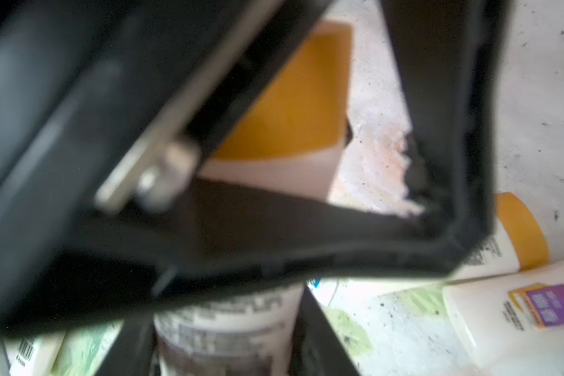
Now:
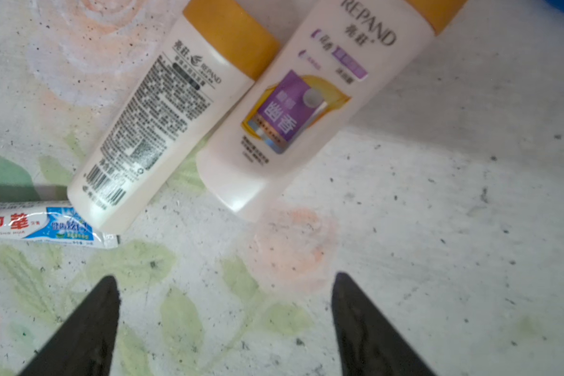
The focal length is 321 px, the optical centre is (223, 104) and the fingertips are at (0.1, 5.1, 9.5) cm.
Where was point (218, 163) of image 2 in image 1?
[472, 305]
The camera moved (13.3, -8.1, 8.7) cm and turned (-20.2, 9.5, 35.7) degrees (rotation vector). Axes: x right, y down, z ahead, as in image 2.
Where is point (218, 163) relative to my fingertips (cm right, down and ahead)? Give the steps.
In image 1: (472, 305)
Lens distortion: small
Without the rotation = (472, 305) rotated by (20.2, -9.5, -35.7) degrees = (412, 34)
Shift in x = 412 - 218 = 194 px
Pixels from centre = 412 - 223 = 189 px
Depth = (focal length · move right - pixels from centre · move ahead) / shift = (321 · 13.3 - 189 · 8.7) / 194 = (4269.3 - 1644.3) / 194 = 2625 / 194 = 13.5 cm
Right of the camera ≈ -0.2 cm
Down from the camera ≈ 2.3 cm
Offset = (right, down, depth) - fingertips = (-0.2, 2.3, 13.5) - (0.1, 5.1, 9.5) = (-0.3, -2.8, 4.0) cm
Between the fingers? no
